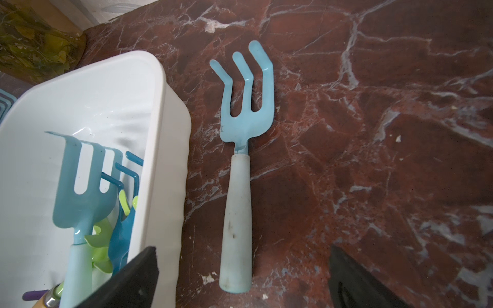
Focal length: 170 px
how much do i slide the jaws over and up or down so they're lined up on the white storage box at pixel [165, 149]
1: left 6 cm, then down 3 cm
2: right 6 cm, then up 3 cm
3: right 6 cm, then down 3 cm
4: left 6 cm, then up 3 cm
4
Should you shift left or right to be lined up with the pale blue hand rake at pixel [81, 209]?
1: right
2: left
2
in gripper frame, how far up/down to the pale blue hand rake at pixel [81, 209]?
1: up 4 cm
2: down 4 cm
2
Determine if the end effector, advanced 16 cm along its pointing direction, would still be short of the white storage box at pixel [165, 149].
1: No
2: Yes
1
